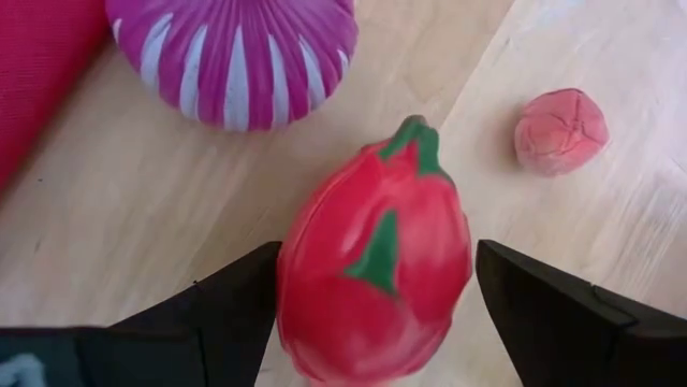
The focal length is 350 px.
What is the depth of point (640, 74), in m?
0.160
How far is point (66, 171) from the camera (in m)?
0.091
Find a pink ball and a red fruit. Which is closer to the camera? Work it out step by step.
Pink ball: pixel (561, 130), depth: about 11.9 cm
Red fruit: pixel (376, 263), depth: about 8.2 cm
Depths: 8.2 < 11.9
Closer to the camera: red fruit
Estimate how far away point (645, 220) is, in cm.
16.8
